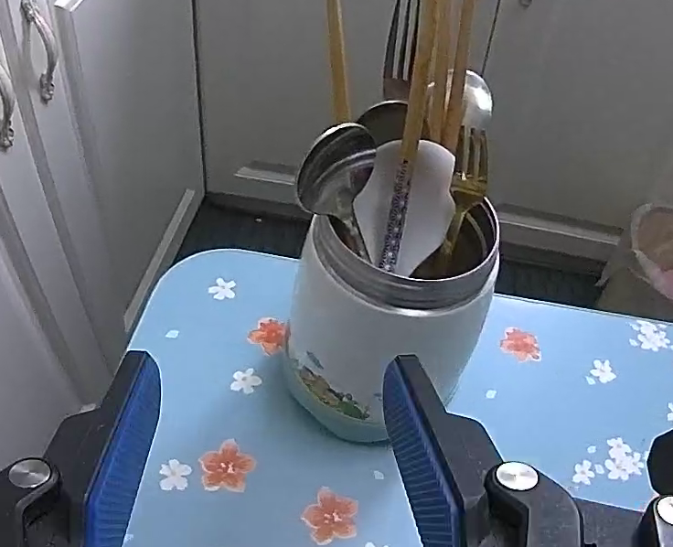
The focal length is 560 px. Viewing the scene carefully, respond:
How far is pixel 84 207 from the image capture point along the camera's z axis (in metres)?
0.580

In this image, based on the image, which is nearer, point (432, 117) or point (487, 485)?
point (487, 485)

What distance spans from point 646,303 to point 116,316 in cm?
80.3

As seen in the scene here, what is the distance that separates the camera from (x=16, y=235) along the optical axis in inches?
17.81

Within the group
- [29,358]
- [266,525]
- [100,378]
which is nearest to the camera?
[266,525]

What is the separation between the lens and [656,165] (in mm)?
878

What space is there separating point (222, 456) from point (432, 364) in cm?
12.8

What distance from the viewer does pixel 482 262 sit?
252 millimetres

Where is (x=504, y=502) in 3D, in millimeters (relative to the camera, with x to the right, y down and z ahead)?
(26, 34, 77)

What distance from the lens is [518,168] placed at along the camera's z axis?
3.084 feet

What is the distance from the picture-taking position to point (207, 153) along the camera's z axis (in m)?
1.010

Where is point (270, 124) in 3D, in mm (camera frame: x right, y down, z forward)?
(-112, -255, 943)

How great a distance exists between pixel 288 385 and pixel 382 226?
0.124 metres

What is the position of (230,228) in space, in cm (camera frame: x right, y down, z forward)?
(-20.5, -8.8, 108.5)

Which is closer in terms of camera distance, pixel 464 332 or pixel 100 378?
pixel 464 332

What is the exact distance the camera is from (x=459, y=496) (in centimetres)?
7.9

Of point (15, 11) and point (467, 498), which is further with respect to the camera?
point (15, 11)

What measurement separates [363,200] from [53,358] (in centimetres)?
46.9

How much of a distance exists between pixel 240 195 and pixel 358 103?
1.034 feet

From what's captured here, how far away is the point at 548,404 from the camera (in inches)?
13.36

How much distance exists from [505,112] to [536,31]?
15.0 cm

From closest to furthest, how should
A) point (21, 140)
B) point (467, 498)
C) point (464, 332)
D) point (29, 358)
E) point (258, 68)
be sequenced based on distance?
point (467, 498) → point (464, 332) → point (21, 140) → point (29, 358) → point (258, 68)

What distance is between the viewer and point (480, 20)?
74.9cm
